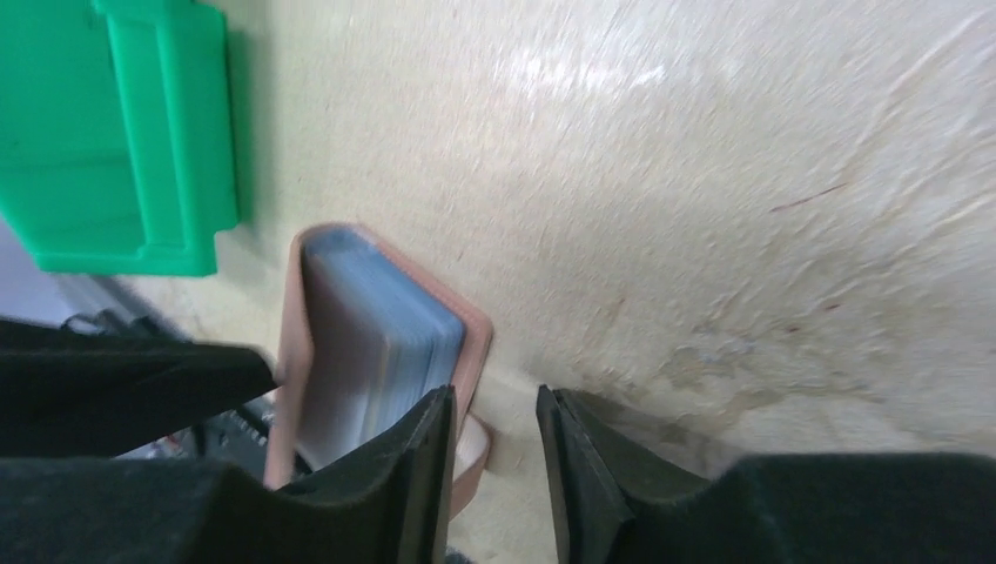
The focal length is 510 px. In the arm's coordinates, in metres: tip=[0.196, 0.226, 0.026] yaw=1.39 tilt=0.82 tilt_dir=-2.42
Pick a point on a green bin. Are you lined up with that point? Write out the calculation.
Green bin: at (101, 152)
Spot straight below the gripper: (533, 360)
Error right in the picture ≈ -0.316 m
Error up in the picture ≈ 0.049 m
Picture right, in the arm's axes = (cos(yaw), sin(yaw)) = (cos(1.39), sin(1.39)) = (0.180, 0.984)
Picture up, in the arm's axes = (-sin(yaw), cos(yaw)) = (-0.984, 0.180)
Move = error right · picture right + error up · picture up = -0.316 · (0.180, 0.984) + 0.049 · (-0.984, 0.180) = (-0.105, -0.302) m
Target = tip + move = (0.196, 0.226) + (-0.105, -0.302) = (0.091, -0.076) m
Length of the move = √((-0.105)² + (-0.302)²) = 0.320 m
Lined up (within 0.02 m)? 0.320 ≥ 0.02, so no
